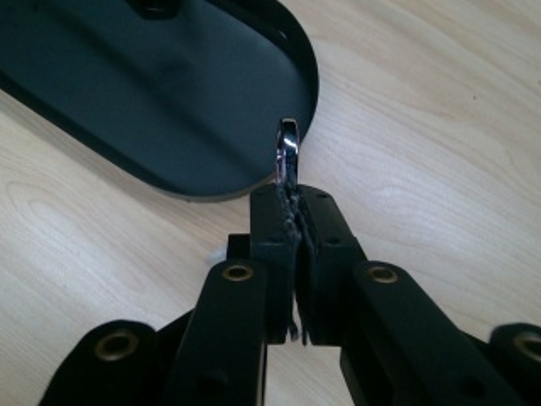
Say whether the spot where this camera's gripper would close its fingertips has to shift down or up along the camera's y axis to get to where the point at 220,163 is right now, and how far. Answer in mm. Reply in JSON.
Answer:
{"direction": "up", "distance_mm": 35}

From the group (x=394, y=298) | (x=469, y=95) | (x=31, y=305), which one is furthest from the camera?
(x=469, y=95)

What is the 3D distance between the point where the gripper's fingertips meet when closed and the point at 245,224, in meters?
0.147

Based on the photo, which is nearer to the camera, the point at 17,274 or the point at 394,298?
the point at 394,298

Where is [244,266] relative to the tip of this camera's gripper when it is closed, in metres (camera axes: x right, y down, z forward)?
(-0.010, 0.007, -0.037)

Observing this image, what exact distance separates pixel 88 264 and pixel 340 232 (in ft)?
0.726

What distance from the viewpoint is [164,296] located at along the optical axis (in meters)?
0.249

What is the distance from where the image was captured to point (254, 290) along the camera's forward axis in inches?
2.69

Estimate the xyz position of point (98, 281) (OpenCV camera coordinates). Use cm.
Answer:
(-11.8, 5.4, 24.8)

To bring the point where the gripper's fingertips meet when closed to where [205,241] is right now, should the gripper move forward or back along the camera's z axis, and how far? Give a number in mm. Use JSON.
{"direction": "forward", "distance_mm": 142}

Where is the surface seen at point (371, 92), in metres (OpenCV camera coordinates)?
(0.075, -0.083, 0.276)

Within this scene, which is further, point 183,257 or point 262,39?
point 262,39

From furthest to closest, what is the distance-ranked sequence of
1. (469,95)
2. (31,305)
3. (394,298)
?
(469,95) > (31,305) > (394,298)

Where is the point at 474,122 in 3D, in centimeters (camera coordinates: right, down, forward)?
(15.1, -6.0, 27.6)

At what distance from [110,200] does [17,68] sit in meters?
0.125

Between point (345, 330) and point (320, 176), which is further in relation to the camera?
point (320, 176)

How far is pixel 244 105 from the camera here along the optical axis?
0.879ft

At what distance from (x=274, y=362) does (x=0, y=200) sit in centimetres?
22.3

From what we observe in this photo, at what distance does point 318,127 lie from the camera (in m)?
0.270

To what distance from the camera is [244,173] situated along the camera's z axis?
0.855ft

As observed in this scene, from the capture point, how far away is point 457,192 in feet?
0.878

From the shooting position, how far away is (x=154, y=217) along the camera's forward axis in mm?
256

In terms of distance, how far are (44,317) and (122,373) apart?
0.239m

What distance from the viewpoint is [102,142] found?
0.261m

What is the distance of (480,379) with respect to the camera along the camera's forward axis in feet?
0.161

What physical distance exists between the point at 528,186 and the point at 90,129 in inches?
12.60

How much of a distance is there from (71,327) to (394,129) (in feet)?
0.874
